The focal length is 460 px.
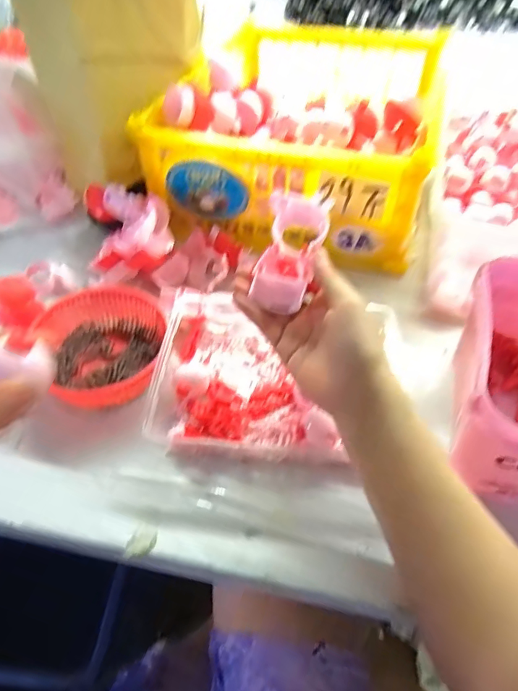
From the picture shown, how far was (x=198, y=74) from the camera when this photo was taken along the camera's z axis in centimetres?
65.2

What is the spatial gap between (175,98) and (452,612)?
1.944 feet

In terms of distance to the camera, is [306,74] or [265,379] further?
[306,74]

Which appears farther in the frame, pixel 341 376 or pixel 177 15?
pixel 177 15

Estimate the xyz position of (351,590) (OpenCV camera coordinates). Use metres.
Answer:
(0.069, 0.182, 0.339)

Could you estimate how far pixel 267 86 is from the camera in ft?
2.736

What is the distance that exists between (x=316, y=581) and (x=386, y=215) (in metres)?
0.382

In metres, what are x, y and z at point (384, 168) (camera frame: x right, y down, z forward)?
(0.131, -0.185, 0.477)

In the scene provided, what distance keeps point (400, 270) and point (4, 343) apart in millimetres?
455

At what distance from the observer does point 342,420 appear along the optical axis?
319mm

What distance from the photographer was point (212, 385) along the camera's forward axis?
0.438 metres

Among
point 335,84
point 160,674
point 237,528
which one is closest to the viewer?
point 237,528

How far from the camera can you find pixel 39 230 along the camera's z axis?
0.676m

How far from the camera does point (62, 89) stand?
22.63 inches

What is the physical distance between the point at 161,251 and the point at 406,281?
294 mm

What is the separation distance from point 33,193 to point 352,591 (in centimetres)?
61.0

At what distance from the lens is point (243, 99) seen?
24.66 inches

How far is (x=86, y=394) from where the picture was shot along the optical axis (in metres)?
0.413

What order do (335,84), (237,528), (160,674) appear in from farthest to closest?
(335,84) > (160,674) > (237,528)

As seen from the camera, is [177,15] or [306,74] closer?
[177,15]

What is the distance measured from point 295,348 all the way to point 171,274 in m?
0.245

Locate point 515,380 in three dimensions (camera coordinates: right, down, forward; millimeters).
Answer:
(246, 33, 437)

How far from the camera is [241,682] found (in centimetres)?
37.5
